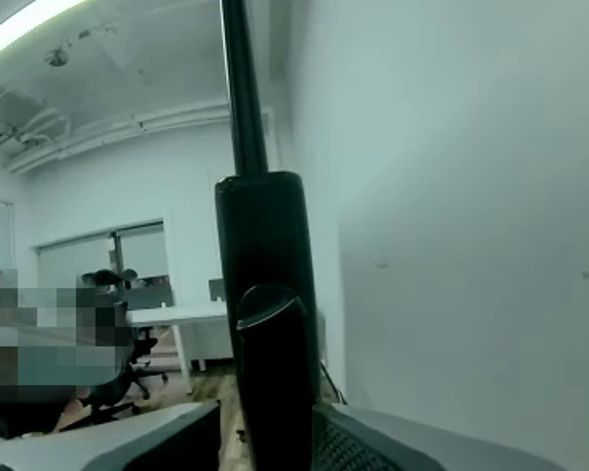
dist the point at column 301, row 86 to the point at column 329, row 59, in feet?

2.8 ft

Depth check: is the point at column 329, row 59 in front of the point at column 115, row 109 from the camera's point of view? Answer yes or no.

yes

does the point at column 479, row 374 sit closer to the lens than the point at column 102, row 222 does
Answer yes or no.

yes

